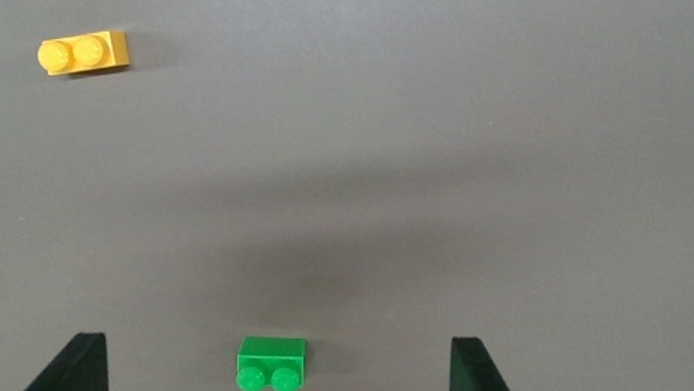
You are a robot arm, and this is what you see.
Were the photo printed and hung upside down on a wall, which of the green two-stud brick at (x=269, y=361) or the yellow block at (x=98, y=50) would be seen nearer the floor?
the yellow block
If we keep only the pixel columns to the left of the green two-stud brick at (x=269, y=361)'s center, is the yellow block at (x=98, y=50)'s center kept?
yes
Swinging the camera left or right: which one points it more at the yellow block at (x=98, y=50)?
left
Reading the picture as a north-up map, is the yellow block at (x=98, y=50) further north than the green two-stud brick at (x=269, y=361)?
yes
